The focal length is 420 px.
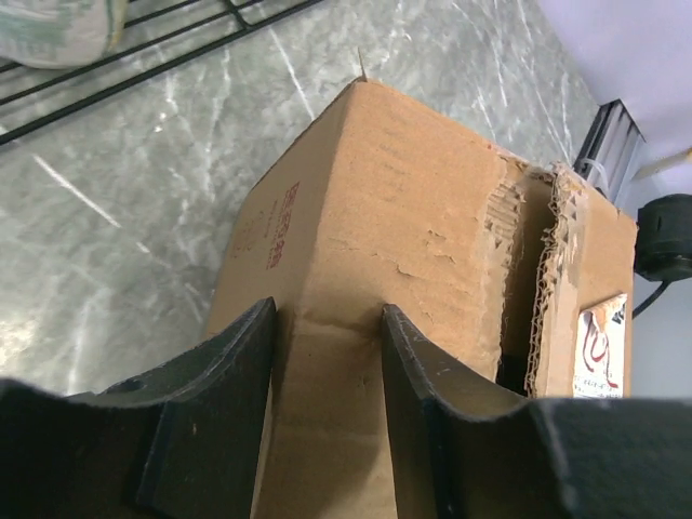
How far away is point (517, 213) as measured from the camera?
18.7cm

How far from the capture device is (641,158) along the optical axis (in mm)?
687

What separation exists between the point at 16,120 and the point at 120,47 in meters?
0.08

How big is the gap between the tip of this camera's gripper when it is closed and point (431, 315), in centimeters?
3.9

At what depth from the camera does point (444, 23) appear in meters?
0.47

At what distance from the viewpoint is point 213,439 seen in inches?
3.11

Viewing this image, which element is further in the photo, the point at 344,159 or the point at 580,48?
the point at 580,48

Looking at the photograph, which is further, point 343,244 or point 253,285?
point 253,285

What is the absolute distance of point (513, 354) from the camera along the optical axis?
0.18 metres

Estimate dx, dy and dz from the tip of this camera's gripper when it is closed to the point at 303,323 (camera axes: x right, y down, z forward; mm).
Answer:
(-7, 2, -17)

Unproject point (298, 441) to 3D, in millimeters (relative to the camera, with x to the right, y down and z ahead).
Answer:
(-13, 53, 124)

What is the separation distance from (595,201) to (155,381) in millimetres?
215

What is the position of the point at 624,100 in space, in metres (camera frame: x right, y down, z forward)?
(0.446, -0.258, 0.667)

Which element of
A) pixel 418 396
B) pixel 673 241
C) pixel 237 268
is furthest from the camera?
pixel 673 241

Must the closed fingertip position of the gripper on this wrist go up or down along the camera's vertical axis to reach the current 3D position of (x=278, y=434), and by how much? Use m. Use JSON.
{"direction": "down", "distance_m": 0.032}

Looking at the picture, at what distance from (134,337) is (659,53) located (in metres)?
0.75

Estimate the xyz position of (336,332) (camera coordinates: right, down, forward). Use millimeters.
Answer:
(-2, 23, 136)

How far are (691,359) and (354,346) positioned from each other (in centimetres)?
82.2

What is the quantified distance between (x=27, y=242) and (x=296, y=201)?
184mm

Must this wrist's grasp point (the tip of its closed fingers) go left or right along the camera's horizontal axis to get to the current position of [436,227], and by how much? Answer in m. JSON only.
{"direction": "right", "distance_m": 0.041}

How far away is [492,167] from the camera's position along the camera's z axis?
0.600 feet

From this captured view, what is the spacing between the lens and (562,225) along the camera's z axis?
0.610 feet

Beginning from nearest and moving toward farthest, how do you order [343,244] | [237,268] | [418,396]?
1. [418,396]
2. [343,244]
3. [237,268]

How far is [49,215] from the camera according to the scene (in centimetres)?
25.5

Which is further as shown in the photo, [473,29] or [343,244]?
[473,29]

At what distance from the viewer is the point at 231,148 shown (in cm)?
32.1

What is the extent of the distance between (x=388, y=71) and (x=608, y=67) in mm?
436
